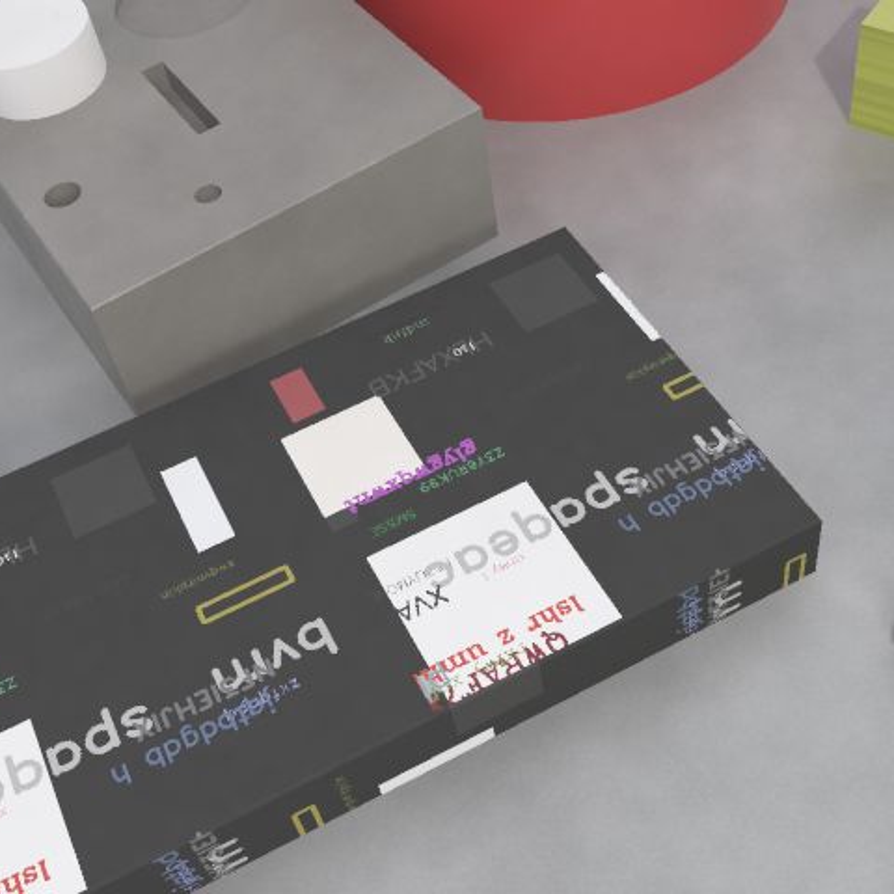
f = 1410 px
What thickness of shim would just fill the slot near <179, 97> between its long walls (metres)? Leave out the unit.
0.008
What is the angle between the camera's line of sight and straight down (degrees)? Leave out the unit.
40
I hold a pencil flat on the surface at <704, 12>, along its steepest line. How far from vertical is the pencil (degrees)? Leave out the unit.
5
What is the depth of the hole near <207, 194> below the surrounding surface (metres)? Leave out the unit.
0.004
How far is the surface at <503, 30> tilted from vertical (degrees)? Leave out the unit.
4
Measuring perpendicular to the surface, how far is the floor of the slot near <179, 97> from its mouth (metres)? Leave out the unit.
0.010
